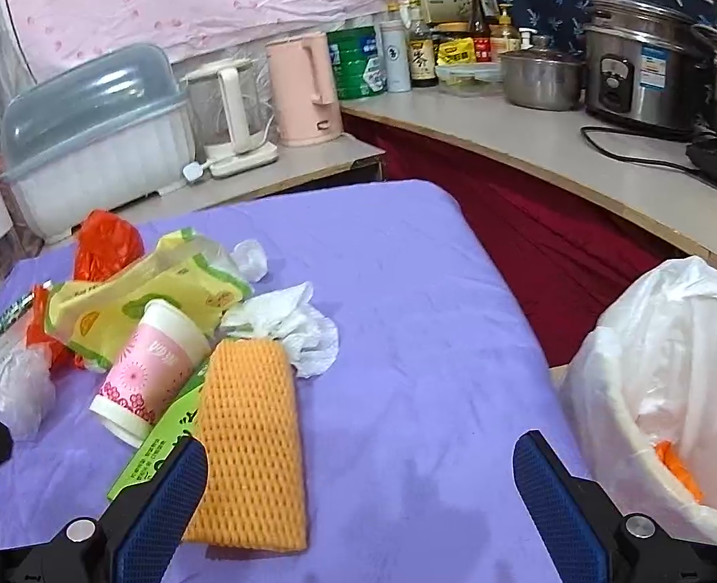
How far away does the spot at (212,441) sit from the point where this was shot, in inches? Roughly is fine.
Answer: roughly 8 inches
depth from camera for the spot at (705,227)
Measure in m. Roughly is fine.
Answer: roughly 0.34 meters
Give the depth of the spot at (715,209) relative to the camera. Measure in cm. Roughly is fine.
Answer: roughly 38 centimeters
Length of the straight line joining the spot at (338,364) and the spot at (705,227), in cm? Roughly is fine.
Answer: roughly 41 centimeters
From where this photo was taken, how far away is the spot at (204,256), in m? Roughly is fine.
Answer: roughly 0.32 meters
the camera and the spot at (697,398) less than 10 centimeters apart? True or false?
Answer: false
